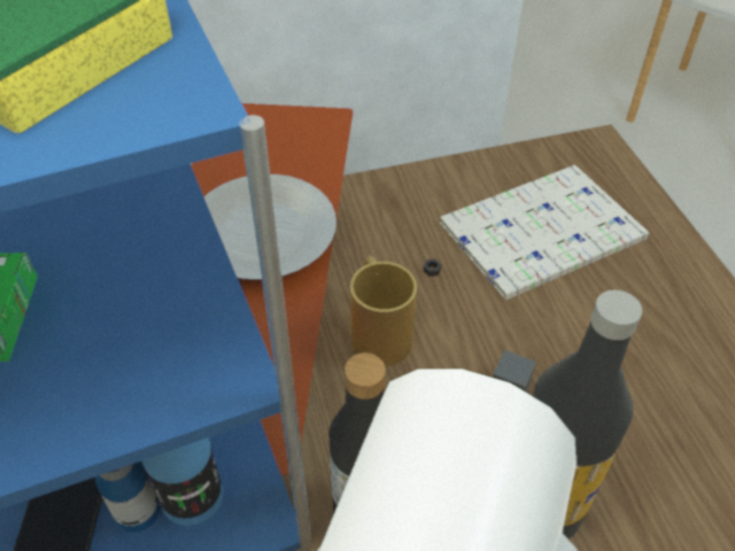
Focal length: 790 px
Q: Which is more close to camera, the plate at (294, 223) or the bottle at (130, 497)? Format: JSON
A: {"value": "bottle"}
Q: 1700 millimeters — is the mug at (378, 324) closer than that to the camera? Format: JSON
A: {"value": true}
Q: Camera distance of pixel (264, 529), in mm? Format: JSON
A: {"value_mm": 727}
